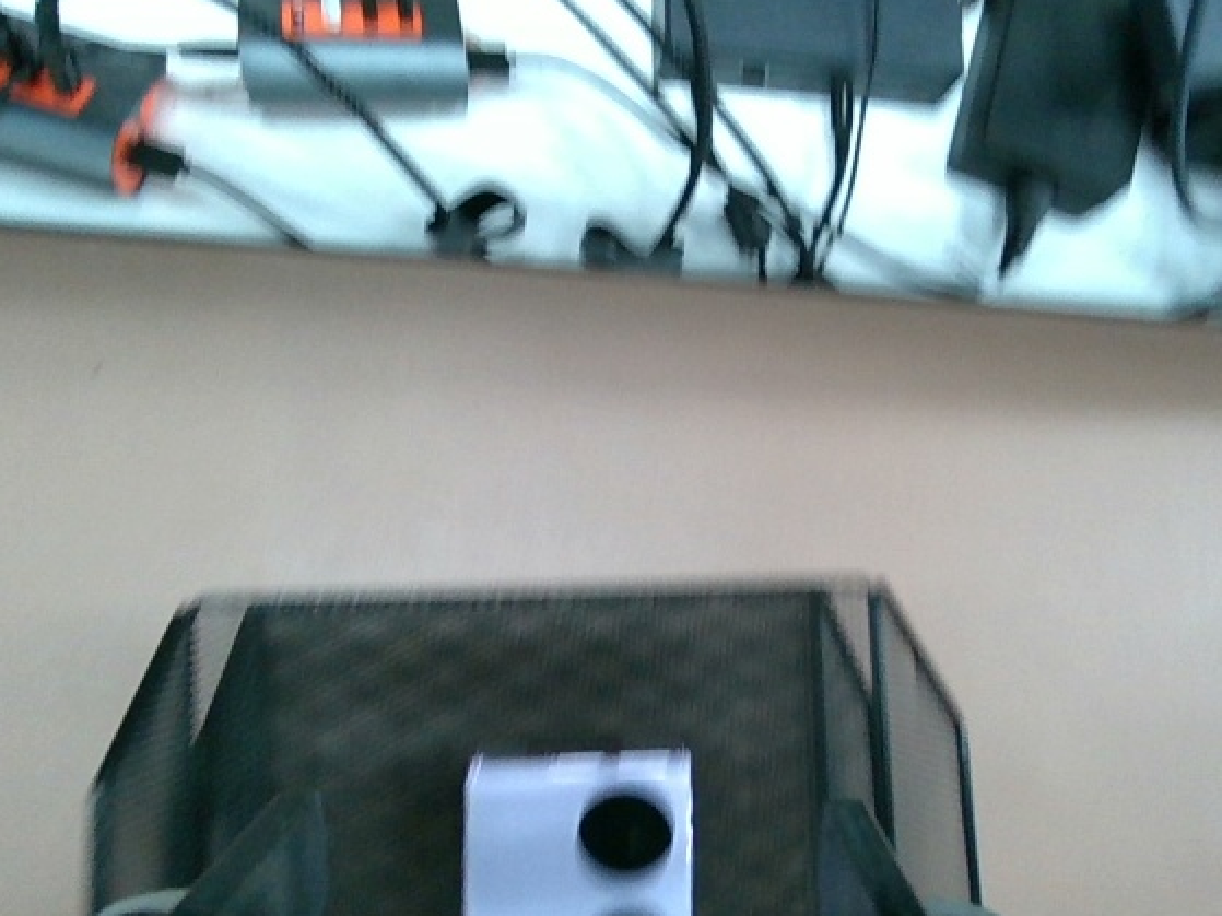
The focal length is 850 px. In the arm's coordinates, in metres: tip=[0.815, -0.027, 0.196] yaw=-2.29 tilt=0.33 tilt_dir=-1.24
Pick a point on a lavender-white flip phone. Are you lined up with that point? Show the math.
Lavender-white flip phone: at (580, 882)
Spot straight below the gripper: (527, 730)
Error right in the image ≈ 0.014 m
Error up in the image ≈ -0.041 m
Image right, in the arm's axes = (cos(yaw), sin(yaw)) = (cos(-2.29), sin(-2.29)) = (-0.659, -0.752)
Image up, in the arm's axes = (-sin(yaw), cos(yaw)) = (0.752, -0.659)
Move = error right × image right + error up × image up = 0.014 × (-0.659, -0.752) + (-0.041) × (0.752, -0.659) = (-0.040, 0.016) m
New position = tip + move = (0.815, -0.027) + (-0.040, 0.016) = (0.775, -0.011) m
Length of the move = √((-0.040)² + 0.016²) = 0.043 m
Lined up (within 0.02 m)? 0.043 ≥ 0.02, so no
